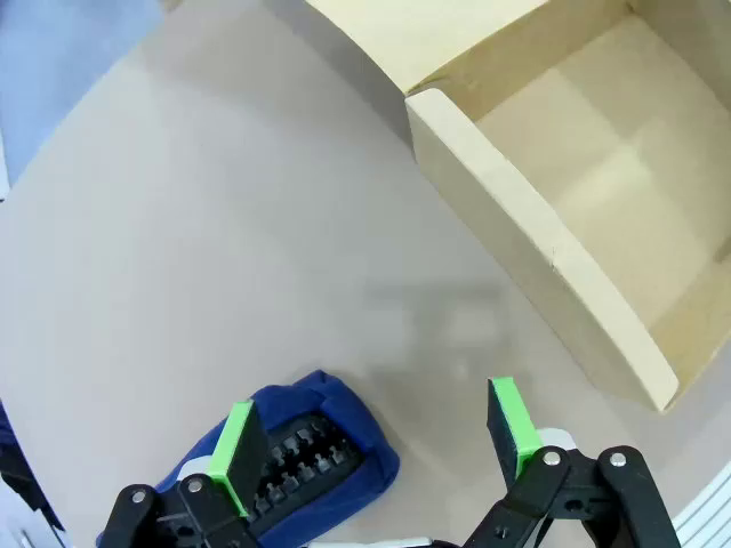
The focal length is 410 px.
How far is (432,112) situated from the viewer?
0.171 m

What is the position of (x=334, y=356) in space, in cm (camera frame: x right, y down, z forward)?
(-2.0, 4.7, 25.0)

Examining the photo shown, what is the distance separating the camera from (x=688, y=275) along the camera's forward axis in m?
0.220

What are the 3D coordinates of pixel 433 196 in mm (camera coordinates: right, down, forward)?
(41, -52, 252)

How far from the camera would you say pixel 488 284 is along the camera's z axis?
242 millimetres

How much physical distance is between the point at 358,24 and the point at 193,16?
23.1 centimetres

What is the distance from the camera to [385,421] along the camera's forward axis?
24.2 cm

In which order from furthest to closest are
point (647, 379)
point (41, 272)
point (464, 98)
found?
1. point (41, 272)
2. point (464, 98)
3. point (647, 379)

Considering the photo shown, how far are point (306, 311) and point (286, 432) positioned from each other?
9.6cm

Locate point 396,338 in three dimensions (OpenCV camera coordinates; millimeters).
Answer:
(18, 35, 246)

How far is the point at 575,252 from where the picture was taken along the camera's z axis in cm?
15.4

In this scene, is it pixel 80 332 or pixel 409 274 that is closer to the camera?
pixel 409 274

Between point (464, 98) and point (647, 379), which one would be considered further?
point (464, 98)

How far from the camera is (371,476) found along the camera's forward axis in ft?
0.601

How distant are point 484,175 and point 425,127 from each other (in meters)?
0.036

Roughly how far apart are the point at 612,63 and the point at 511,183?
192mm

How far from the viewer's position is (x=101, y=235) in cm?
28.9

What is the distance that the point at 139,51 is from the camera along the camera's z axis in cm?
30.7

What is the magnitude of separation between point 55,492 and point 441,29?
475 mm

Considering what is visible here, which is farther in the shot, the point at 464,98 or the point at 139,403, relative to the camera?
the point at 139,403

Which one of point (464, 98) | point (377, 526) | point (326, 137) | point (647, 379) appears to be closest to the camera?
point (647, 379)

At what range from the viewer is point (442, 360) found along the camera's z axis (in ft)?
0.791

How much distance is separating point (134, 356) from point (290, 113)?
0.696 ft
